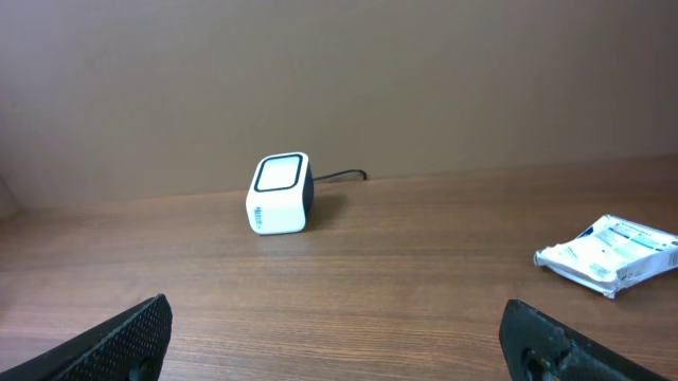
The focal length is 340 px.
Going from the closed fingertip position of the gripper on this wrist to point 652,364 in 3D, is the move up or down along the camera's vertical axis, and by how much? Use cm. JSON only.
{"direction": "down", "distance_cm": 9.4}

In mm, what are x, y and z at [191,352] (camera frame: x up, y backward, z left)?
(-163, -340, 144)

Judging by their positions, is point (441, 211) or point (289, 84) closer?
point (441, 211)

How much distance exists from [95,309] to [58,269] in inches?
7.32

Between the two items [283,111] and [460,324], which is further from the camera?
[283,111]

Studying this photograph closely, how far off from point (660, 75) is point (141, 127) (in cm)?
87.1

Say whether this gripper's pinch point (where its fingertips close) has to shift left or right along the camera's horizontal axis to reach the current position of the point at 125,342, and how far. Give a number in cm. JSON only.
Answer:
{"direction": "left", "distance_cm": 4.6}

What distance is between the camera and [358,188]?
24.23 inches

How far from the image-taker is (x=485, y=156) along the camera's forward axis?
580mm

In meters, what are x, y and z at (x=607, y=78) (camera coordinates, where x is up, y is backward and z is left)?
(0.159, -0.491, -0.392)

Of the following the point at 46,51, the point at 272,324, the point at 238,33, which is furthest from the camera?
the point at 46,51

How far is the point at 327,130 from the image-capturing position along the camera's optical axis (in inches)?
24.11

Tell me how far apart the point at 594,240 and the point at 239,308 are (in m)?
0.38

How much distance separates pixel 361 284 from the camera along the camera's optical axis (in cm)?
38.7

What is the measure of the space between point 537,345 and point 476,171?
554 mm

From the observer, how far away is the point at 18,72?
68.4 centimetres

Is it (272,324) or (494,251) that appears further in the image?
(494,251)

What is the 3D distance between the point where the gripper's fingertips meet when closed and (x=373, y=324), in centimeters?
25.8

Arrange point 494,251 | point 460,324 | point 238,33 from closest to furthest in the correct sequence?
point 460,324 → point 494,251 → point 238,33

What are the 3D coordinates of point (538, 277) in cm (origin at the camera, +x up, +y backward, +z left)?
(-9.0, -34.7, -20.6)

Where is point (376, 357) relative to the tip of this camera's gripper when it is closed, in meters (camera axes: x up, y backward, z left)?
(-0.112, -0.203, -0.036)

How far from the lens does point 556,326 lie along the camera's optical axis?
0.07 meters

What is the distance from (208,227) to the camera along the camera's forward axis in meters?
0.59

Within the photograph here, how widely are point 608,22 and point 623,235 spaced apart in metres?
0.30

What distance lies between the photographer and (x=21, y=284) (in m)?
0.52

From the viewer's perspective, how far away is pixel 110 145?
2.377ft

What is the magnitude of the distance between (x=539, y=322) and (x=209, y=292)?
0.41 meters
